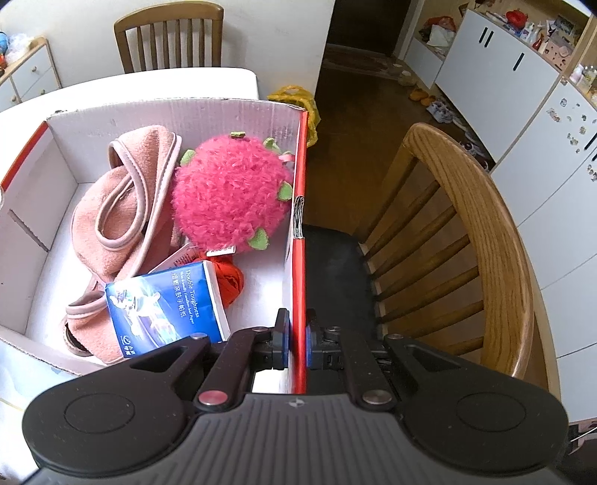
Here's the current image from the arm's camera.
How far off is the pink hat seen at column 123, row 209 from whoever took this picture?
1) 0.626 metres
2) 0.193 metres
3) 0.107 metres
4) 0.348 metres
2) 0.193 metres
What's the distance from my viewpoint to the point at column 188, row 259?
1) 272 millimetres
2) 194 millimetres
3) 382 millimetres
2) 194 millimetres
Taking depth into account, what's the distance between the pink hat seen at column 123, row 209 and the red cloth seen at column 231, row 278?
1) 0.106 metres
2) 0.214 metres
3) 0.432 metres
1) 0.106 metres
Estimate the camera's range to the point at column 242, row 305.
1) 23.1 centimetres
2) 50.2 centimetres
1) 23.1 centimetres
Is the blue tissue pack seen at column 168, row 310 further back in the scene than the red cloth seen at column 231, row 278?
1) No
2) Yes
1) No
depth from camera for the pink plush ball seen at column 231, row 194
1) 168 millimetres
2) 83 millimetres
1) 168 millimetres
